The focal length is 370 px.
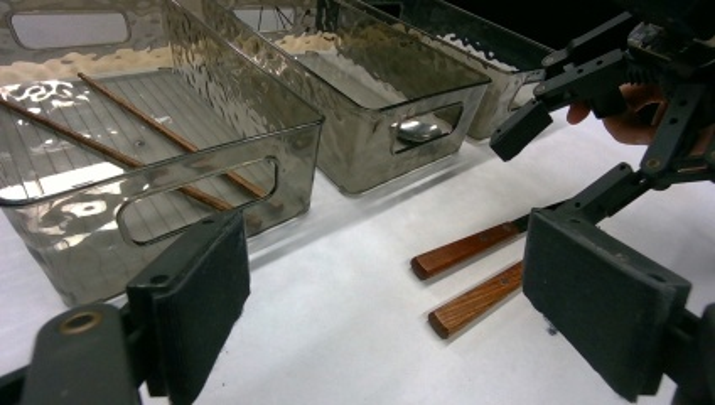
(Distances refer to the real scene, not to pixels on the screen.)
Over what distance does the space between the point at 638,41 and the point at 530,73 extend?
0.545 ft

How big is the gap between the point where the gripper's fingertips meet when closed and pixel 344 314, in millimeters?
113

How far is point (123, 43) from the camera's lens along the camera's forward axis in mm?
348

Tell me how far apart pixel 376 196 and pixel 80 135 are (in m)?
0.230

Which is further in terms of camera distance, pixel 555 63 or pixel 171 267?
pixel 555 63

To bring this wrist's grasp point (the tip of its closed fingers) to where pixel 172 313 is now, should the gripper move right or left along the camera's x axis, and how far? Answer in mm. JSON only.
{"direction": "left", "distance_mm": 43}

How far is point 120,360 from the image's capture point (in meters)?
0.052

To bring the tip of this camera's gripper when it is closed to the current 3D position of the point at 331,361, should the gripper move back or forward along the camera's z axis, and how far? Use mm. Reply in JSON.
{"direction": "forward", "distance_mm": 74}

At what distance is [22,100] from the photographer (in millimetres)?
301

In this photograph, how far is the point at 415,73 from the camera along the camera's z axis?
1.260ft

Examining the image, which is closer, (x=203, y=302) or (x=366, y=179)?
(x=203, y=302)

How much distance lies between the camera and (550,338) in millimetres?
220

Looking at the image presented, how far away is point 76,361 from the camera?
5.2 centimetres

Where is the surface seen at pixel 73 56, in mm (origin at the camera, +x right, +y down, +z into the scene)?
(-258, -133, 330)

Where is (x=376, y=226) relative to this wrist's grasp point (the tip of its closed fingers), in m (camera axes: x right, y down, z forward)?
(0.005, 0.012, 0.153)

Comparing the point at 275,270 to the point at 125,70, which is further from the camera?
the point at 125,70

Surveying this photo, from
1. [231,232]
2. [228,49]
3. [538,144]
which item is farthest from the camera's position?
[538,144]

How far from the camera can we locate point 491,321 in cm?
22.1

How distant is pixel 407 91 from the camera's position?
40.0 centimetres

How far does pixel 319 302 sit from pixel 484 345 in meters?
0.098

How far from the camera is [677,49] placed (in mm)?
181

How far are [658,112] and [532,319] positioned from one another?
0.501ft

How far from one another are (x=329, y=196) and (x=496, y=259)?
131 mm

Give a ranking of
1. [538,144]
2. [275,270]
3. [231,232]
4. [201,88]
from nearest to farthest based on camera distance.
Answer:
[231,232] → [275,270] → [201,88] → [538,144]

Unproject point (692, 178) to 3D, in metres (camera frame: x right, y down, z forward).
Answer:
(0.156, -0.011, 0.168)

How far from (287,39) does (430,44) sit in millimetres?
186

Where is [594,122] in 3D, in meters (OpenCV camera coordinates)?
(0.325, -0.108, 0.494)
